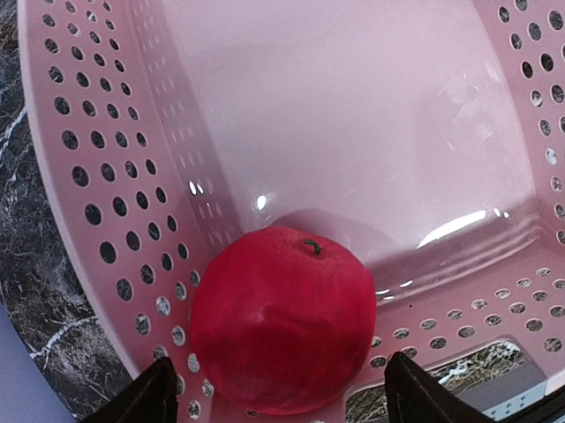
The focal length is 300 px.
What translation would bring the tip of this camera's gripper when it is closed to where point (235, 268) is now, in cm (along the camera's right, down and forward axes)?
(-1.6, -3.5, 1.1)

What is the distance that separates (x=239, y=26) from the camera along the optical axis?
0.455 feet

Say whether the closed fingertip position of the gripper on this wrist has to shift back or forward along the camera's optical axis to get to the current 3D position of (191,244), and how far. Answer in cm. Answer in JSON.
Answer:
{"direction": "forward", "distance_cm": 5.5}

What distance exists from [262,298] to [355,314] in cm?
3.4

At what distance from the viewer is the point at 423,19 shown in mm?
123

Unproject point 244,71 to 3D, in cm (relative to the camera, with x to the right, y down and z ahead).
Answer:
(-1.5, -7.2, 14.3)

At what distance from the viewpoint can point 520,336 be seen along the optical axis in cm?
9.1

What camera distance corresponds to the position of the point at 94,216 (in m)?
0.095

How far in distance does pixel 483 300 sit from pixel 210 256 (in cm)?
14.5

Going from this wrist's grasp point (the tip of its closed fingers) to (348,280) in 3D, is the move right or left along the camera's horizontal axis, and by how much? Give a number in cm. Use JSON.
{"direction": "right", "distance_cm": 2.4}

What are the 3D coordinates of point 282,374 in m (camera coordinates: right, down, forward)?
(0.003, 0.053, 0.089)

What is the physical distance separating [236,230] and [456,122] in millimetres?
128

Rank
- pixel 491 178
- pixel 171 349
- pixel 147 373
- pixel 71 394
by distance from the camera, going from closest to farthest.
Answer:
pixel 147 373
pixel 171 349
pixel 491 178
pixel 71 394

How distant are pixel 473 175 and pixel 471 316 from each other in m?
0.071

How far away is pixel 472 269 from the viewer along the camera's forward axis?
14.1 centimetres

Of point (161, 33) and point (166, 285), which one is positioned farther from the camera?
point (161, 33)

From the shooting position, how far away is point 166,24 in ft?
0.469

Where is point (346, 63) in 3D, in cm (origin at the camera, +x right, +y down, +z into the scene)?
(3.5, -7.4, 13.5)

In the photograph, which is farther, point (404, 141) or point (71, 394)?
point (71, 394)

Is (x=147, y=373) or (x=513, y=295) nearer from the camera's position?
(x=147, y=373)

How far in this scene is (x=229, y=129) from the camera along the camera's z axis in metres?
0.150

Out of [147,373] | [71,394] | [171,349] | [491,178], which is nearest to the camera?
[147,373]

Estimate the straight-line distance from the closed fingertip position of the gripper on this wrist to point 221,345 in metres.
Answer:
0.023

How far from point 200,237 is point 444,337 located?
130 mm

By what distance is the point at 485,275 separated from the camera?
13.7 cm

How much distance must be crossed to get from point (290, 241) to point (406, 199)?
0.225 feet

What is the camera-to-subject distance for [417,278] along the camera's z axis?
14.8cm
